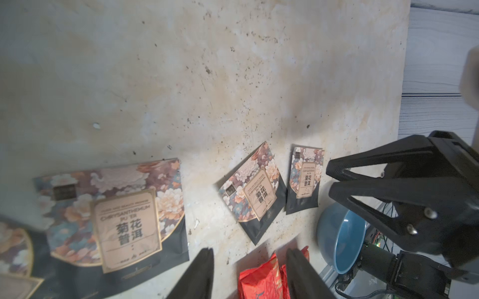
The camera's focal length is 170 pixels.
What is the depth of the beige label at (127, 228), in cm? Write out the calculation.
Real size: about 5.2 cm
Edge pixels: (121, 196), (135, 263)
Size in pixels = sqrt((135 - 121)^2 + (263 - 196)^2) = 68 px
Depth = focal length * real size / size in pixels = 170 * 5.2 / 68 = 13.0 cm
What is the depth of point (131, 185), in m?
0.122
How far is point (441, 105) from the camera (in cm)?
44.5
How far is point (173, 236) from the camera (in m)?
0.146
